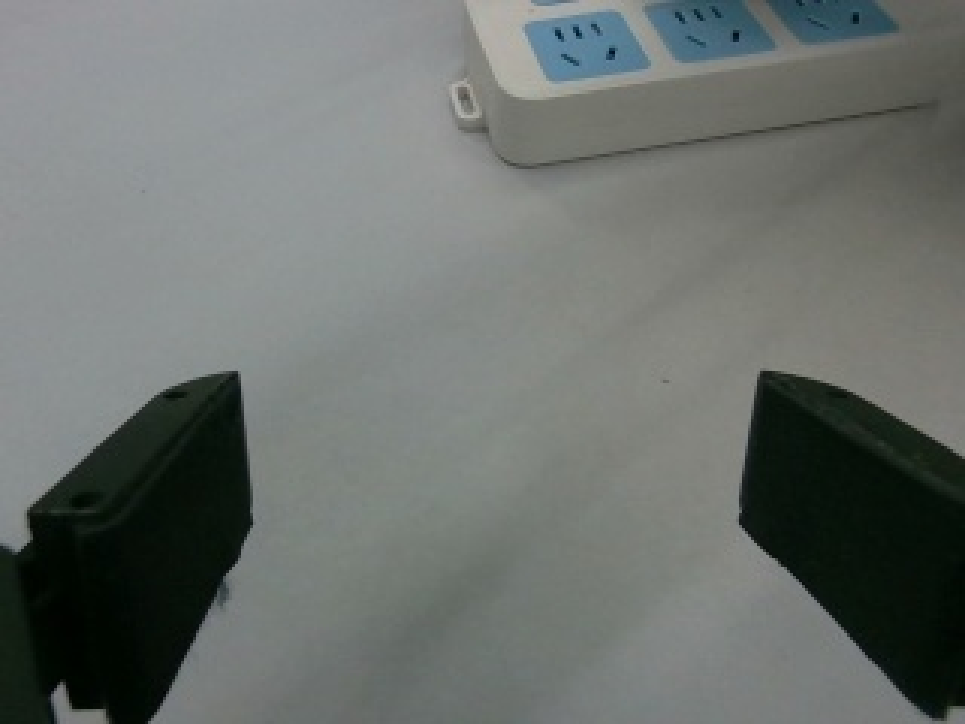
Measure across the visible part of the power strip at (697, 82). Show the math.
Real size ≈ 16.7 cm
Opposite edges: (456, 82), (942, 82)
Size in the image = 942 − 456 = 486 px
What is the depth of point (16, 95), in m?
0.256
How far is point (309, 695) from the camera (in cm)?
13.8
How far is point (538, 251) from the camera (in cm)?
20.4
